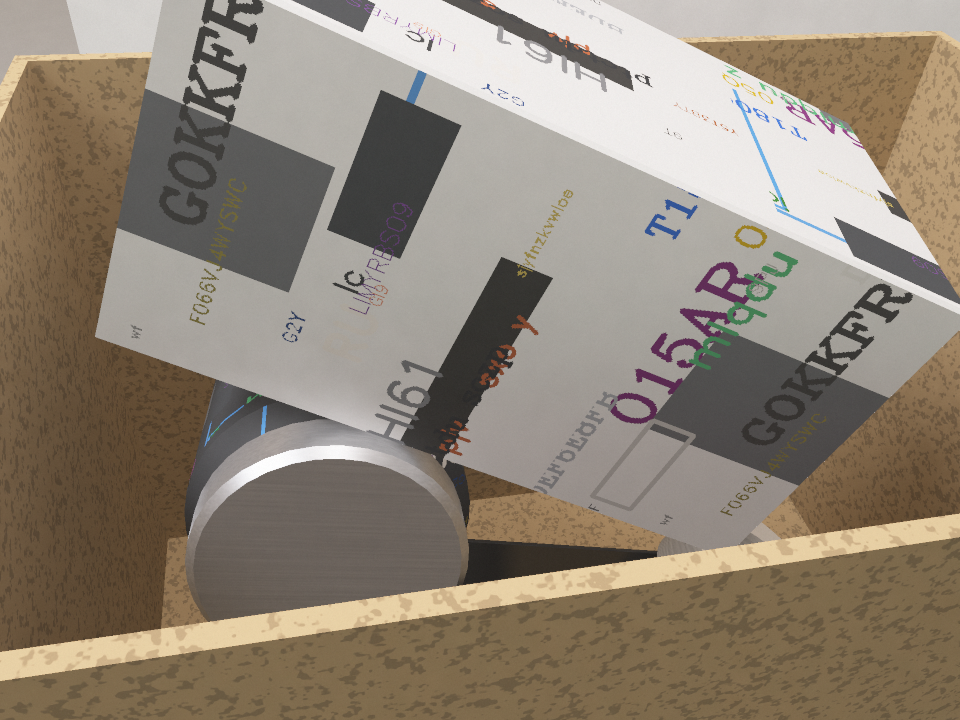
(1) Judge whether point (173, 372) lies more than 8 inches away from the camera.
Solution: yes
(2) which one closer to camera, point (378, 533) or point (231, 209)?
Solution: It's point (231, 209).
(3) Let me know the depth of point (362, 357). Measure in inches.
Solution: About 6.9 inches from the camera.
